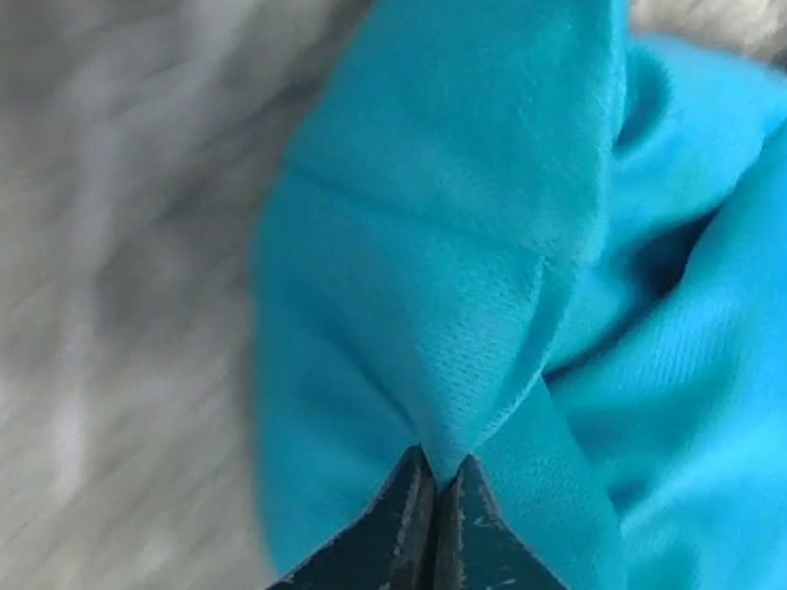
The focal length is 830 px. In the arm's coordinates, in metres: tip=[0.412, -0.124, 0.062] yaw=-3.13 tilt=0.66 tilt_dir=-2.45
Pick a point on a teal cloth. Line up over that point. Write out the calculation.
Teal cloth: pixel (682, 282)
Where the gripper would land: (347, 366)
Error right in the picture ~ 0.075 m
Error up in the picture ~ 0.014 m
Picture right, in the arm's axes = (cos(yaw), sin(yaw)) = (cos(-3.13), sin(-3.13)) = (-1.000, -0.012)
Picture up, in the arm's axes = (-sin(yaw), cos(yaw)) = (0.012, -1.000)
Move = error right * picture right + error up * picture up = 0.075 * (-1.000, -0.012) + 0.014 * (0.012, -1.000) = (-0.075, -0.015) m
Target = tip + move = (0.412, -0.124) + (-0.075, -0.015) = (0.337, -0.139) m
Distance to move = sqrt((-0.075)**2 + (-0.015)**2) = 0.076 m
Lined up before moving (within 0.02 m)? 0.076 >= 0.02, so no
